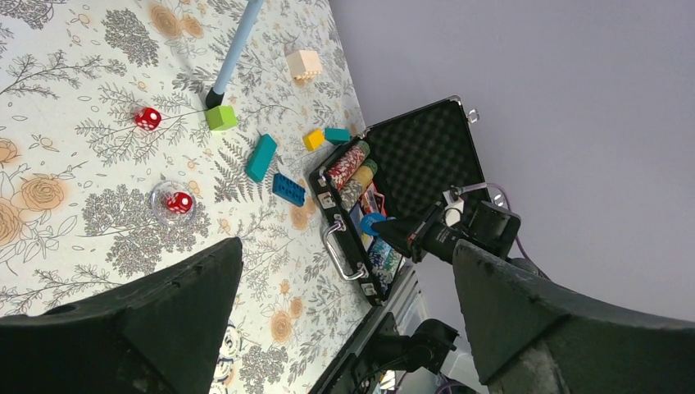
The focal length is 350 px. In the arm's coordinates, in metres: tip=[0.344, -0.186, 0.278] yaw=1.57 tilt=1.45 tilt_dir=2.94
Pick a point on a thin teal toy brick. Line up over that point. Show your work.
Thin teal toy brick: pixel (261, 158)
Spot straight below the gripper: (59, 305)
Error right in the image ≈ 0.172 m
Error up in the image ≈ 0.229 m
Image right, in the arm's axes = (cos(yaw), sin(yaw)) = (cos(1.57), sin(1.57)) = (0.001, 1.000)
Image up, in the arm's axes = (-sin(yaw), cos(yaw)) = (-1.000, 0.001)
Move = error right · image right + error up · image up = 0.172 · (0.001, 1.000) + 0.229 · (-1.000, 0.001) = (-0.229, 0.172) m
Goal = tip + move = (0.344, -0.186) + (-0.229, 0.172) = (0.115, -0.014) m
Distance to move = √((-0.229)² + 0.172²) = 0.286 m
Lined up to begin with (within 0.02 m)? 0.286 ≥ 0.02, so no
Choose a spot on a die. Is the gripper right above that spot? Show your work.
Die: pixel (179, 203)
Spot straight below the gripper: (59, 305)
Error right in the image ≈ 0.064 m
Error up in the image ≈ 0.110 m
Image right, in the arm's axes = (cos(yaw), sin(yaw)) = (cos(1.57), sin(1.57)) = (0.001, 1.000)
Image up, in the arm's axes = (-sin(yaw), cos(yaw)) = (-1.000, 0.001)
Move = error right · image right + error up · image up = 0.064 · (0.001, 1.000) + 0.110 · (-1.000, 0.001) = (-0.110, 0.064) m
Goal = tip + move = (0.344, -0.186) + (-0.110, 0.064) = (0.234, -0.122) m
Distance to move = √((-0.110)² + 0.064²) = 0.127 m
Lined up (within 0.02 m)? 0.127 ≥ 0.02, so no
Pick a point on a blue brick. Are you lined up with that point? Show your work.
Blue brick: pixel (285, 188)
Spot straight below the gripper: (59, 305)
Error right in the image ≈ 0.230 m
Error up in the image ≈ 0.208 m
Image right, in the arm's axes = (cos(yaw), sin(yaw)) = (cos(1.57), sin(1.57)) = (0.001, 1.000)
Image up, in the arm's axes = (-sin(yaw), cos(yaw)) = (-1.000, 0.001)
Move = error right · image right + error up · image up = 0.230 · (0.001, 1.000) + 0.208 · (-1.000, 0.001) = (-0.208, 0.230) m
Goal = tip + move = (0.344, -0.186) + (-0.208, 0.230) = (0.136, 0.044) m
Distance to move = √((-0.208)² + 0.230²) = 0.310 m
Lined up (within 0.02 m)? 0.310 ≥ 0.02, so no
